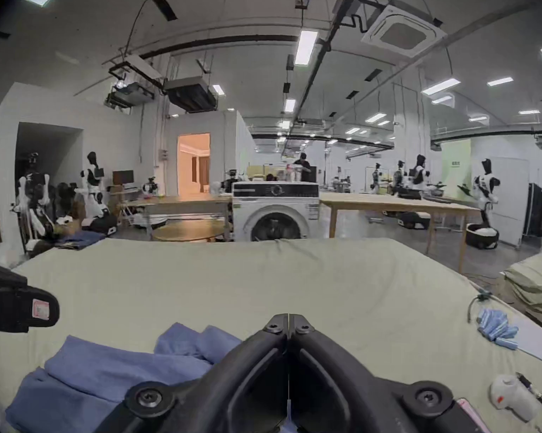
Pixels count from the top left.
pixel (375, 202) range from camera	1.324 m.
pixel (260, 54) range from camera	5.295 m.
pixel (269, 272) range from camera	0.629 m.
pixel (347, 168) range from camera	7.213 m.
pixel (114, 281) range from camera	0.513 m.
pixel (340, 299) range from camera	0.461 m.
